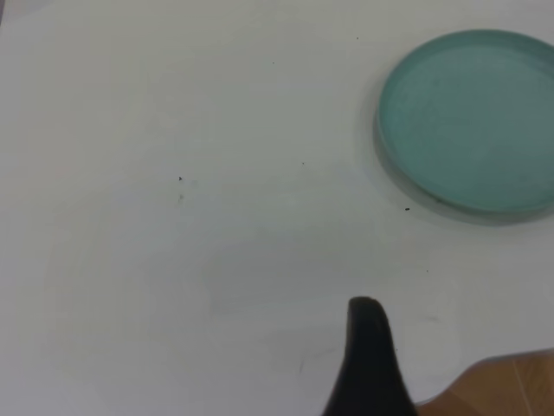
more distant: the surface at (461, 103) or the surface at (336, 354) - The surface at (461, 103).
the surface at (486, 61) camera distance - 52.7 centimetres.
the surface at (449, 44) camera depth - 53.6 centimetres.
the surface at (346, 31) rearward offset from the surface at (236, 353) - 14.0 centimetres.
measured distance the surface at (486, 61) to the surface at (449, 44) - 3.9 centimetres.
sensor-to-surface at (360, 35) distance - 55.9 centimetres.
